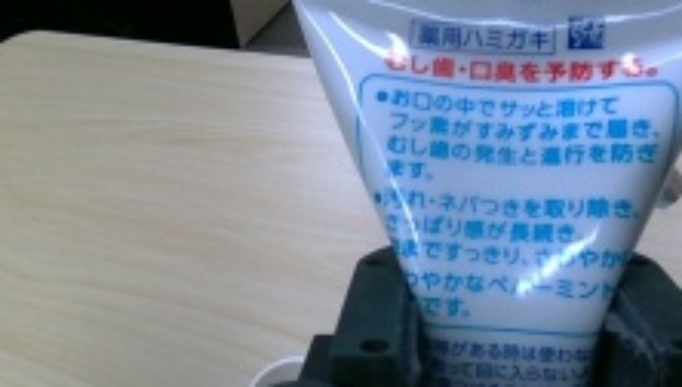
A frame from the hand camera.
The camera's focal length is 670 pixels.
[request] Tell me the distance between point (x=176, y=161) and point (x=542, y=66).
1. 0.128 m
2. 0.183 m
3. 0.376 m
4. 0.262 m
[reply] 3
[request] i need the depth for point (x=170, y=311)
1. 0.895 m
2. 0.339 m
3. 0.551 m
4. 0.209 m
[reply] 2
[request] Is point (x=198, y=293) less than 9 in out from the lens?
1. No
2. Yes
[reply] 1
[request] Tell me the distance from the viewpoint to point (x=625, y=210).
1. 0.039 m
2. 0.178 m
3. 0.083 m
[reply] 3
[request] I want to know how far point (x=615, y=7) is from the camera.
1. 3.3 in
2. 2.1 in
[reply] 1
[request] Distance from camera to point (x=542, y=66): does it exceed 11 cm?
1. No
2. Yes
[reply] 1
